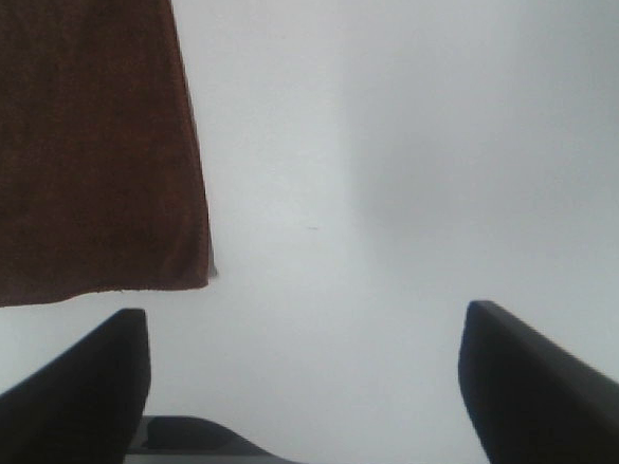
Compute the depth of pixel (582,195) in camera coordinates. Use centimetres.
approximately 21.9 centimetres
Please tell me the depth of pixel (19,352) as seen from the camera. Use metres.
approximately 0.290 metres
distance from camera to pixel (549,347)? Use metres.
approximately 0.098 metres
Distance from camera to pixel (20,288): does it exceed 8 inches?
yes
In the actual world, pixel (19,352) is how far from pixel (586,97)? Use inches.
approximately 11.9 inches
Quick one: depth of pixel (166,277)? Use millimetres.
approximately 260 millimetres
